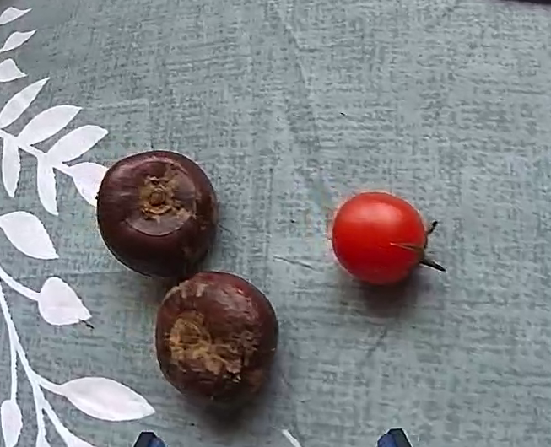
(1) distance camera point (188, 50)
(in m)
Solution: 0.217 m.
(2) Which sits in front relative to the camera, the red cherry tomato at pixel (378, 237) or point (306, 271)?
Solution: The red cherry tomato at pixel (378, 237).
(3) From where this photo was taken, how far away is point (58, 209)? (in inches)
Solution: 8.3 in.
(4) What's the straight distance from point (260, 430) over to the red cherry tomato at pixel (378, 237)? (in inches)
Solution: 2.8 in.
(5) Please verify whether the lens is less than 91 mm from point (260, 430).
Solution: No.
